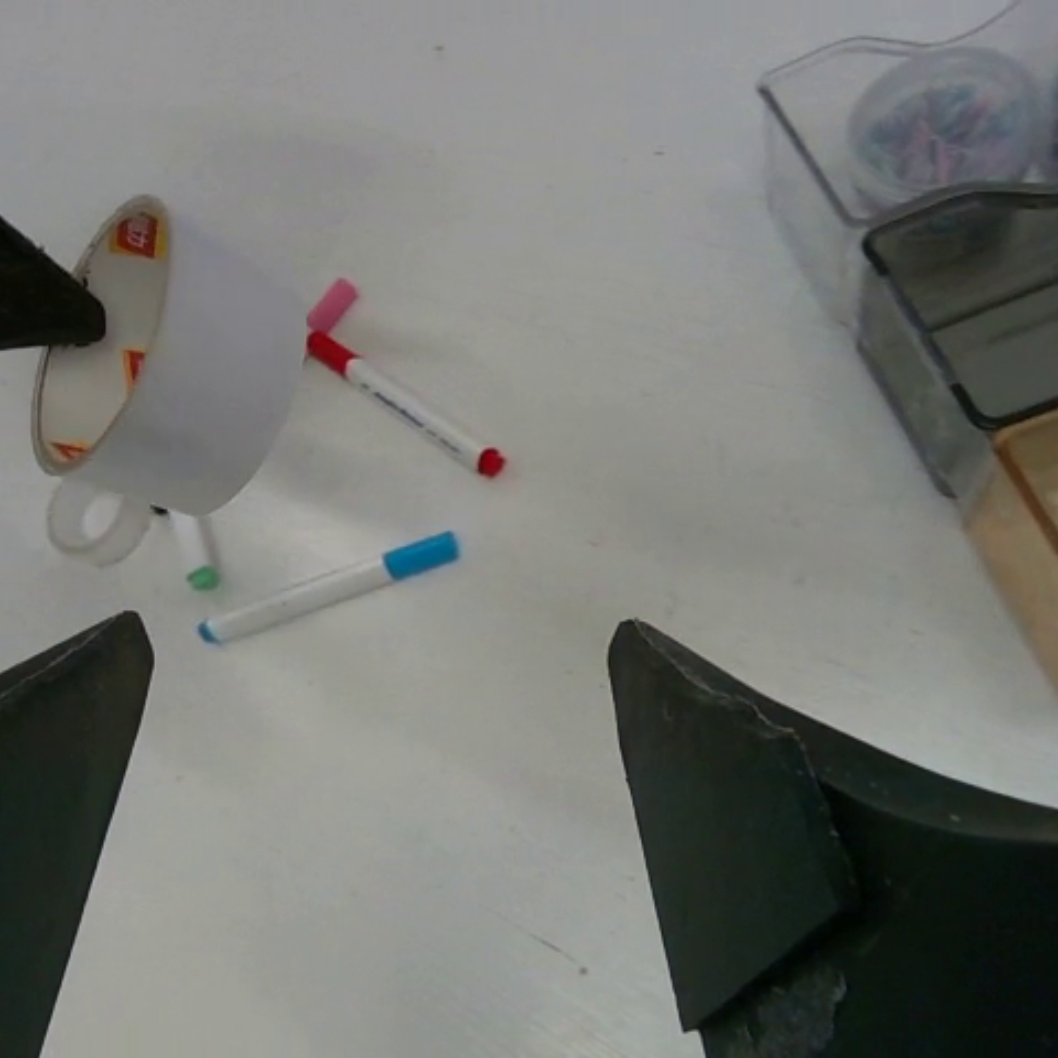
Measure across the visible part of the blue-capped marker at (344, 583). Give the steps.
True span ≈ 12.3 cm
Edge pixels: (201, 635), (456, 543)
Span in pixels = √((456 − 201)² + (635 − 543)²) = 271 px
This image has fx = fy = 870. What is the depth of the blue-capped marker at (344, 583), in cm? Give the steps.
Depth = focal length × true span ÷ span in pixels = 870 × 12.3 ÷ 271 = 39.5 cm
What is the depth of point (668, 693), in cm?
11.9
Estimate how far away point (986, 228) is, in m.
0.290
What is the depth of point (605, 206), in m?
0.398
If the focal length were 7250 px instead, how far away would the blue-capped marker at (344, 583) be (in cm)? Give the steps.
Depth = focal length × true span ÷ span in pixels = 7250 × 12.3 ÷ 271 = 329.1 cm
